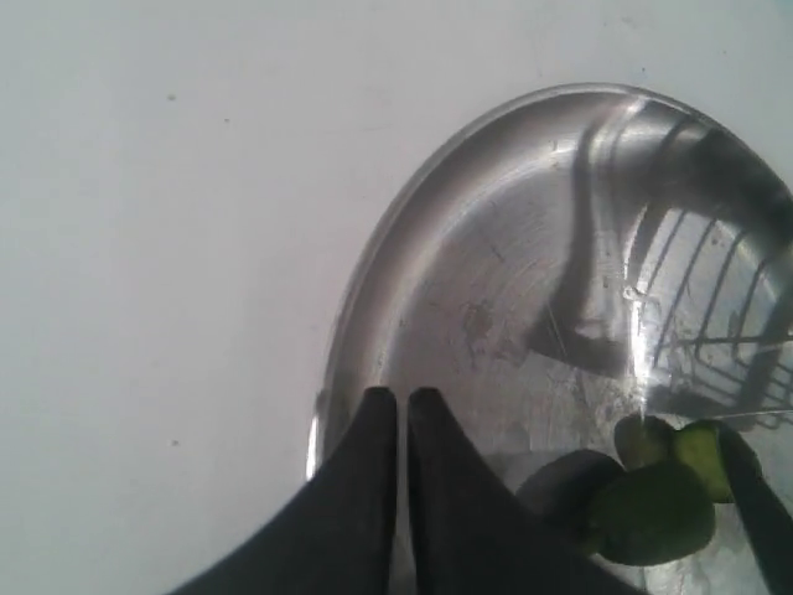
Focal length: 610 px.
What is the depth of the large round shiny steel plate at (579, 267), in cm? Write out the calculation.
Physical span ≈ 14.1 cm
Edge pixels: (552, 458), (572, 87)
Apparent span = sqrt((572 - 552)^2 + (458 - 87)^2) = 372 px
Distance from the camera = focal length * physical span / apparent span = 610 * 14.1 / 372 = 23.1 cm
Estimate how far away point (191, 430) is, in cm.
16.4
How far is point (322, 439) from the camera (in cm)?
17.8
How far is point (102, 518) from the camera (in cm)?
15.2
